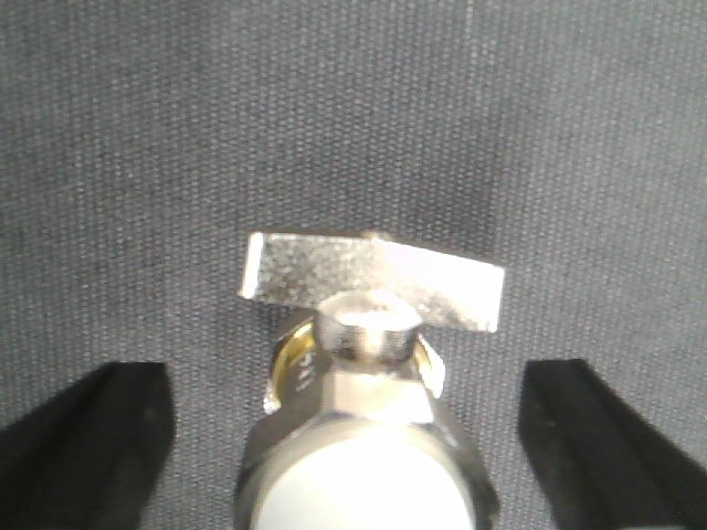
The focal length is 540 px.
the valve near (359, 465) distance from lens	0.082 metres
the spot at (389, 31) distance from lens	0.126 metres
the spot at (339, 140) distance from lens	0.130 metres
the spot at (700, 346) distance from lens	0.140 metres
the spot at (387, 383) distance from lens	0.090 metres
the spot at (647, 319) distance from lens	0.138 metres
